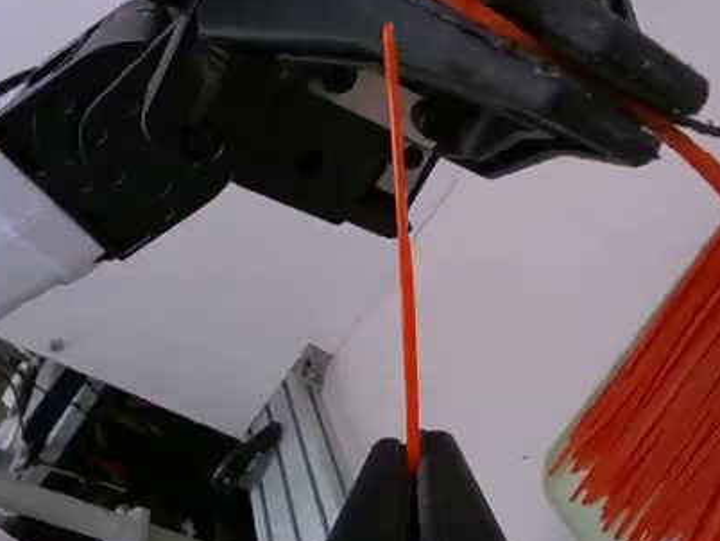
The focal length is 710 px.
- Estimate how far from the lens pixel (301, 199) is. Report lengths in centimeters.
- Roughly 15.3 cm from the viewpoint.
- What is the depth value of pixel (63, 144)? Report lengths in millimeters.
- Looks like 210 mm.
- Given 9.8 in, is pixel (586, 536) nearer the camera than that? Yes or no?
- No
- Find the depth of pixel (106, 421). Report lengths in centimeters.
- 192.7 cm from the camera.
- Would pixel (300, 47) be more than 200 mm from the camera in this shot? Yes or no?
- No
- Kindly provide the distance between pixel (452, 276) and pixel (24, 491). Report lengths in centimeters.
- About 78.2 cm, straight-line.
